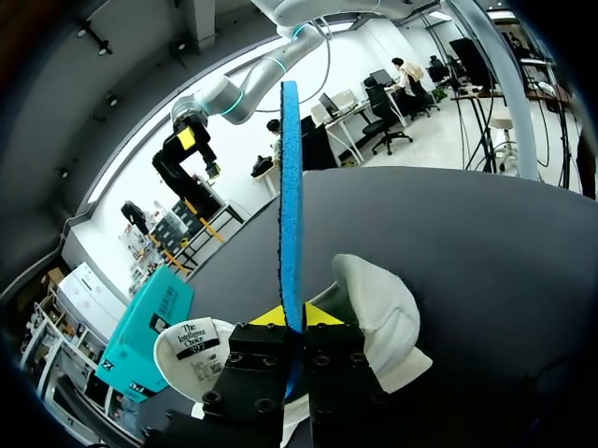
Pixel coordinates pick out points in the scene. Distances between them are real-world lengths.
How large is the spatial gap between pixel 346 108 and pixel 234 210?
8.691 ft

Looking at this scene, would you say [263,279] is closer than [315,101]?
Yes

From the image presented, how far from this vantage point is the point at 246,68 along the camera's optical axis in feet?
8.14

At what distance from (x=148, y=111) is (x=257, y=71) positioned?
113.64 inches

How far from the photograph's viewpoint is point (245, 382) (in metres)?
0.05

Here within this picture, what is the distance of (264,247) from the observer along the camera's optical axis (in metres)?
0.53

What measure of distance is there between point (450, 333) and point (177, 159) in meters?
0.54

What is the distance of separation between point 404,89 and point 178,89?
3.92 meters

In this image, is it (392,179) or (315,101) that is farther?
(315,101)

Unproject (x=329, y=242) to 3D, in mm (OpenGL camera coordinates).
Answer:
(60, -25, -365)

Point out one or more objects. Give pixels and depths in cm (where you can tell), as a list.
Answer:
- blue insole (290, 187)
- tongue (192, 351): 9.9 cm

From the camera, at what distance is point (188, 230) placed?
8.402ft

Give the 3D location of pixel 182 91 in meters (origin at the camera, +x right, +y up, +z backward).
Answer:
(-1.704, 2.043, -2.033)

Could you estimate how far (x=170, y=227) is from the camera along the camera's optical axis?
7.873 feet

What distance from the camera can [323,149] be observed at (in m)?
2.02

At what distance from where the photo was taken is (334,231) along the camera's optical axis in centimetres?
38.0

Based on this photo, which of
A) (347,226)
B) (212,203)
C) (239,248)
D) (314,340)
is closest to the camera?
(314,340)

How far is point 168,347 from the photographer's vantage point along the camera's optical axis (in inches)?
3.49
